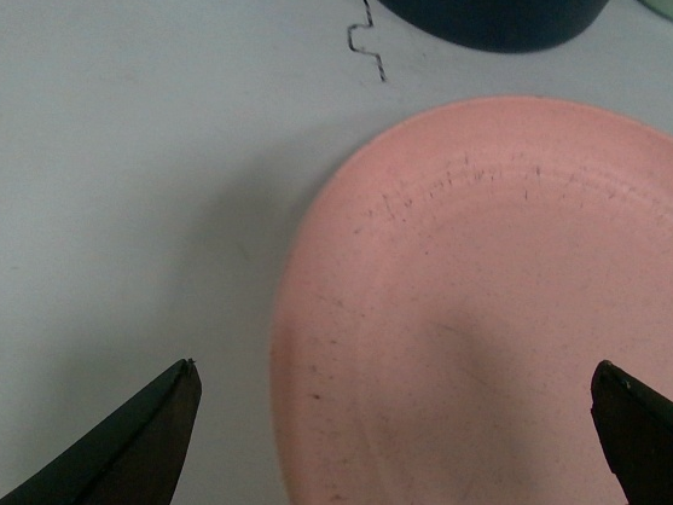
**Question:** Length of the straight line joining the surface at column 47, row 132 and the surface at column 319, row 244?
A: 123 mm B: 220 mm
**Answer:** A

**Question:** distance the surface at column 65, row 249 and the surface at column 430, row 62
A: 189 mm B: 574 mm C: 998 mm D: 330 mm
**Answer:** A

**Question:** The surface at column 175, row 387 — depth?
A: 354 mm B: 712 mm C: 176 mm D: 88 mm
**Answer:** D

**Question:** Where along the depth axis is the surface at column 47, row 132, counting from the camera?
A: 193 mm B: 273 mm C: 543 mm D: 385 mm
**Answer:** A

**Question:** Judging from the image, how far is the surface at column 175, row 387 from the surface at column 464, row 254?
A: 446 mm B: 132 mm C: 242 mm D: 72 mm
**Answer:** B

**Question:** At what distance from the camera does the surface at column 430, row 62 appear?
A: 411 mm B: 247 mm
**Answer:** B

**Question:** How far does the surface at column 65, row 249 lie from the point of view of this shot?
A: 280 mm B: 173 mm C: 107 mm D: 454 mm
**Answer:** B

